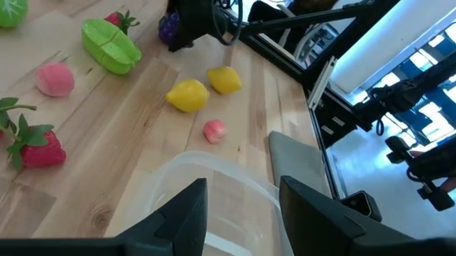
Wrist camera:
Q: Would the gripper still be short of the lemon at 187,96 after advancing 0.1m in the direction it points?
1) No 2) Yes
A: 2
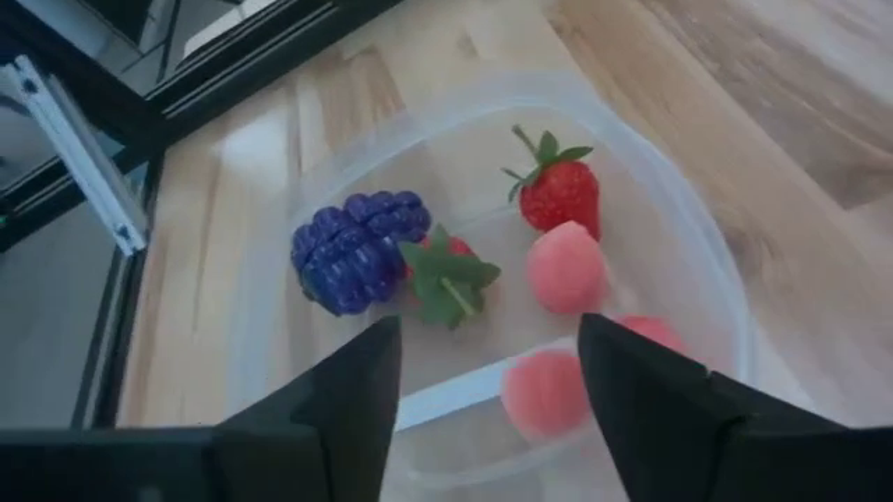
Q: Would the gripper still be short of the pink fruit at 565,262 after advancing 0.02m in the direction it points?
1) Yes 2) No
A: 1
